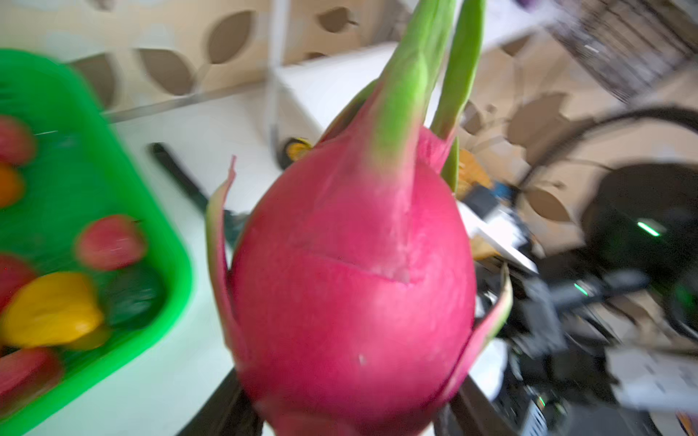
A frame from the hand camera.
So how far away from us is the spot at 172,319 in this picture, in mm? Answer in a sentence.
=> The camera sees the spot at 172,319 at a depth of 242 mm.
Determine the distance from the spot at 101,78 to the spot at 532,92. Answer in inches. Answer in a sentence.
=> Measured point to point, the spot at 101,78 and the spot at 532,92 are 31.3 in apart.
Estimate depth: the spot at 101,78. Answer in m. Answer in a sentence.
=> In this image, the depth of the spot at 101,78 is roughly 0.368 m.
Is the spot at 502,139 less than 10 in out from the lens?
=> no
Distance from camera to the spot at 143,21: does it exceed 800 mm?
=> no
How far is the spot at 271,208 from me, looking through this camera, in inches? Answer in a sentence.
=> The distance between the lens and the spot at 271,208 is 2.5 in.
